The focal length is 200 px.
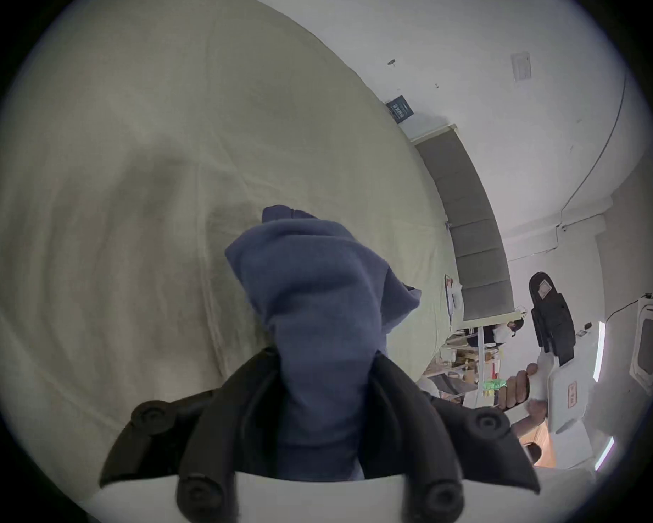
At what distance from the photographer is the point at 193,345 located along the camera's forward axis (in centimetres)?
9.3

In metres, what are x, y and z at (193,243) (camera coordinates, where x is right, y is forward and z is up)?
(-0.080, 0.104, 0.011)

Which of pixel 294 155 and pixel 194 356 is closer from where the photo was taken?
pixel 194 356

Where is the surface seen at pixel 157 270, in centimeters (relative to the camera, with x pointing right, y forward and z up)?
(-9.2, 8.5, -0.6)

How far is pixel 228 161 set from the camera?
12.9 cm

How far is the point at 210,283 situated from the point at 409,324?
346 mm

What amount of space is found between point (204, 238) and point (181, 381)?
3.44 inches

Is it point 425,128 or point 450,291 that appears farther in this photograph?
point 425,128

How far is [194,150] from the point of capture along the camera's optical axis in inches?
4.26

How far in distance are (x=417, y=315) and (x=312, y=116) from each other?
1.350 feet

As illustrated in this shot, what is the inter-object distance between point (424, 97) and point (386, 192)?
1004 mm

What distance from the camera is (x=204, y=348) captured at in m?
0.10

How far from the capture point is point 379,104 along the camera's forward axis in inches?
26.63

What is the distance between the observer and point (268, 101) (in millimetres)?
172

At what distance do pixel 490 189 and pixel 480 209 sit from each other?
1.45 m

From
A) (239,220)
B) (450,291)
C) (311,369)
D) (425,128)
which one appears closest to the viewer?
(311,369)

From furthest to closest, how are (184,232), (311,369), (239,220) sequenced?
(239,220) > (184,232) > (311,369)

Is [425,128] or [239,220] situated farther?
[425,128]

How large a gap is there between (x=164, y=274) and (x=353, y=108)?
491 millimetres

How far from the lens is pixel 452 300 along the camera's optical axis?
75.1 centimetres

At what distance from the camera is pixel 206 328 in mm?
101

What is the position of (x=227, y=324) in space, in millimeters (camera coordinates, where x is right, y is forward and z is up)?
(-61, 112, -40)

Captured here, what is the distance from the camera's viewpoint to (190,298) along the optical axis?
9.8 centimetres
